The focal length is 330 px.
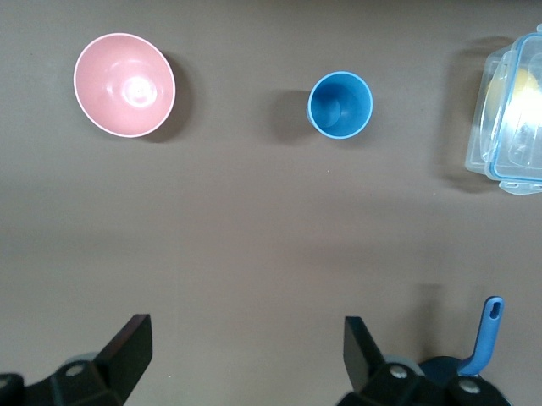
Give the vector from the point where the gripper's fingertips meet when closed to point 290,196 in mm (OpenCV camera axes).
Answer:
(39, -72, 380)

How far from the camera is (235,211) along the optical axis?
1.782ft

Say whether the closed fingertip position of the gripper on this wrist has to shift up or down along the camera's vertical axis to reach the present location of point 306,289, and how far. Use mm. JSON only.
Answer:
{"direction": "down", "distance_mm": 92}

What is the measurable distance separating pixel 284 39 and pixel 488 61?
323mm

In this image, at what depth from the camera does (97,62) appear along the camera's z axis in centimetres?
44.7

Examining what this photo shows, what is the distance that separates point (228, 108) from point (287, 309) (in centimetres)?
36.0

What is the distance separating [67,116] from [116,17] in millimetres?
164

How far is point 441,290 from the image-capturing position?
60.0 cm

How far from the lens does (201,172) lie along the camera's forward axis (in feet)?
1.726

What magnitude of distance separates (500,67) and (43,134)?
690mm

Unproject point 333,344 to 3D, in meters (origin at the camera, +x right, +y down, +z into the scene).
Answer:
(0.113, 0.264, 0.613)

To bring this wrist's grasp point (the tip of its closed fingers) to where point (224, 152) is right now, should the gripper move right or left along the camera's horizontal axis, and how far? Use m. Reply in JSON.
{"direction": "left", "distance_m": 0.066}

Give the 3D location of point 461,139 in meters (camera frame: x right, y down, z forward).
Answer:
(0.313, -0.108, 0.540)

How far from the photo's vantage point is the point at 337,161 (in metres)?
0.536

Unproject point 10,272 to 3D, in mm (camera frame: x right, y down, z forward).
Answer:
(-441, 115, 545)

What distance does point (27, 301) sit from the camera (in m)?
0.558

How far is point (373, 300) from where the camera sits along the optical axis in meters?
0.597

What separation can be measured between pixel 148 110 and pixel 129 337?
0.432m

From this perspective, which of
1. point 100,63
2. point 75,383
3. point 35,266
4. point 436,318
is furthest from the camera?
point 436,318

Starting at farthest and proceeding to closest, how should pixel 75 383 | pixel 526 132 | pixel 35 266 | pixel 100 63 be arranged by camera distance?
pixel 35 266 → pixel 526 132 → pixel 100 63 → pixel 75 383

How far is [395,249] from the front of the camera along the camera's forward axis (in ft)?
1.890

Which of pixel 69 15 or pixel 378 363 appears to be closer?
pixel 378 363

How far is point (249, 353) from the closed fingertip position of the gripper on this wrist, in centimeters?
49.5

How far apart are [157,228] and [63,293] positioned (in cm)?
20.4

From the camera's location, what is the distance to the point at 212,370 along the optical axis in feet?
2.002

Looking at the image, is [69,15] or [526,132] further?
[526,132]

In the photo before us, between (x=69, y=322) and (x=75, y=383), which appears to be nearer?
(x=75, y=383)
